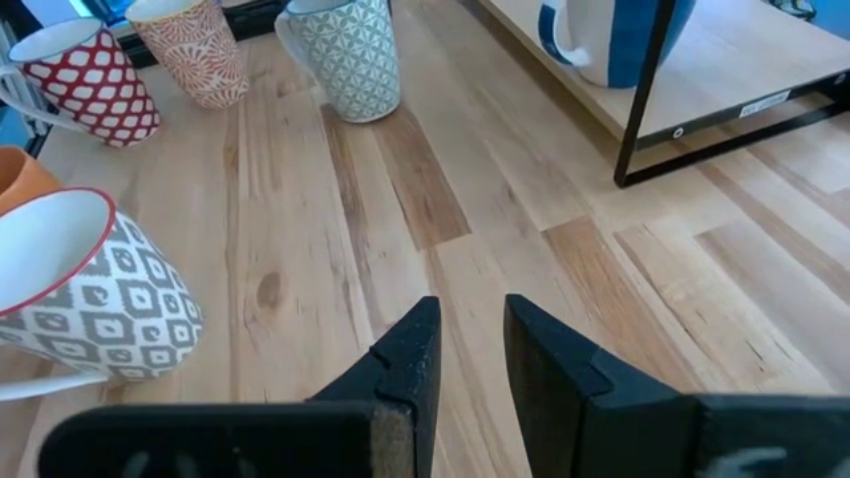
> If a scanner read this picture from top to bottom, which of the blue mug at <608, 21> or the grey-patterned white mug at <98, 307> would get scanned first?
The blue mug.
> If tape were laid horizontally from the left edge of the picture, which would it reach only using more tape, the grey-patterned white mug at <98, 307> or the blue mug at <608, 21>?
The blue mug.
> Gripper yanks the blue mug at <608, 21> sideways, camera view: which way does it go, right or left?
Left.
